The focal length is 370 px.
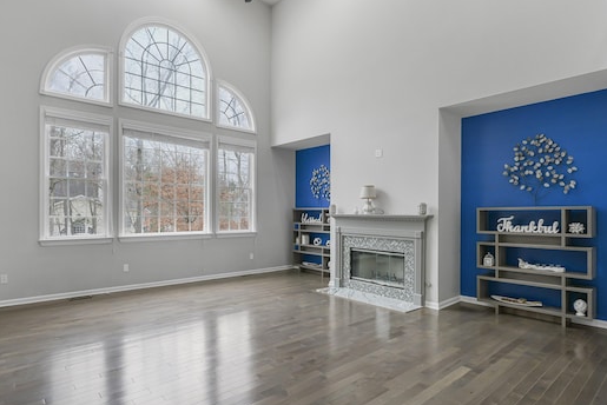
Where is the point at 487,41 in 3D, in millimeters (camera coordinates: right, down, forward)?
(2220, -1944, 4491)

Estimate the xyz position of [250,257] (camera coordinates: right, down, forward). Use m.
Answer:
(-1.05, 1.08, 7.36)

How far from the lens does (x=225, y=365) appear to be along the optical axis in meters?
3.06

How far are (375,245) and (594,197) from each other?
8.93ft

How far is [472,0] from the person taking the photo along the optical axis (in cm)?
463

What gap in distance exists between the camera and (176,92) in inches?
256

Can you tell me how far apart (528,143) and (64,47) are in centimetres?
645

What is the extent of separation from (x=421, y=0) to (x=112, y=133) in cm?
495

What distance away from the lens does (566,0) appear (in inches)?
154

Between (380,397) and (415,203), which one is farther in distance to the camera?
(415,203)

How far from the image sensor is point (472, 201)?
5203 millimetres

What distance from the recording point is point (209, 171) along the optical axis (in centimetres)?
680

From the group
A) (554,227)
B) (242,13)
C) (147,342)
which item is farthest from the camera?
(242,13)

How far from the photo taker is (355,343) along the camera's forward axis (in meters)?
3.61

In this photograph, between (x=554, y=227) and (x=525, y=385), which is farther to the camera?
(x=554, y=227)

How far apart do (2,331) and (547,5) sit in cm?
677

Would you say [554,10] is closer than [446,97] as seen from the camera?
Yes

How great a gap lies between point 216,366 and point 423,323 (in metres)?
2.45

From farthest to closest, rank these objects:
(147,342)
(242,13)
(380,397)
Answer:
(242,13), (147,342), (380,397)

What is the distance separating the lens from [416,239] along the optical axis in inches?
202

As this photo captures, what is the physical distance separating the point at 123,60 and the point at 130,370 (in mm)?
4832

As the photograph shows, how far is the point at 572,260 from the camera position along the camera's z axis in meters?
4.32

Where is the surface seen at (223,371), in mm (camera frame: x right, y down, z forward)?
(-635, 1338, 2947)
